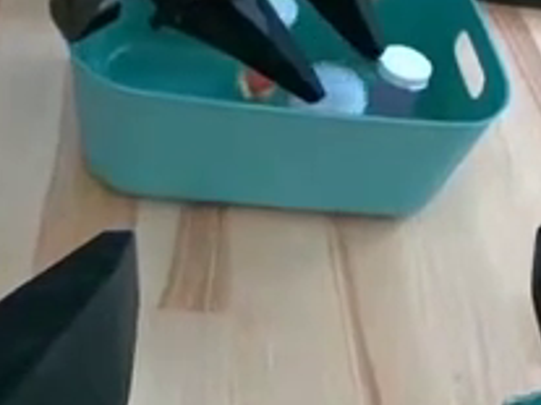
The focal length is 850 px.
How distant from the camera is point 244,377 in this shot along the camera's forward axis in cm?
35.4

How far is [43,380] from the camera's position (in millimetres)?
75

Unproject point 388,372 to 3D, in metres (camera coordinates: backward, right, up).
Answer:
(-0.370, 0.050, -0.071)

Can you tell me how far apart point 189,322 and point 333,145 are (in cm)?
9.7

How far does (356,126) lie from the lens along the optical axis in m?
0.36

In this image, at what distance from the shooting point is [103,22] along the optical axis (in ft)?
1.06

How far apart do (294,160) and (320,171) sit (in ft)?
0.05

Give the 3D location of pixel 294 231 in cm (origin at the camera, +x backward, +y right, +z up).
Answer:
(-41.4, 1.1, -1.3)

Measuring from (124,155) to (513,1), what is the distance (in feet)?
1.15

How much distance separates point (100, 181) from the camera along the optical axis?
41.2 centimetres

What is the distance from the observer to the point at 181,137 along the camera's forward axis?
1.205ft

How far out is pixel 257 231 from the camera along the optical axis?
1.343ft

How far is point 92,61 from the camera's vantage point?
0.43 metres

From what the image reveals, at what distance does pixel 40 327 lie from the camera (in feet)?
0.27

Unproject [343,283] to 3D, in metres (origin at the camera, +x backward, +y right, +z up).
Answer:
(-0.398, 0.033, -0.036)

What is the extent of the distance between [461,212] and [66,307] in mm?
379

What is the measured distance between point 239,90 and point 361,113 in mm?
102
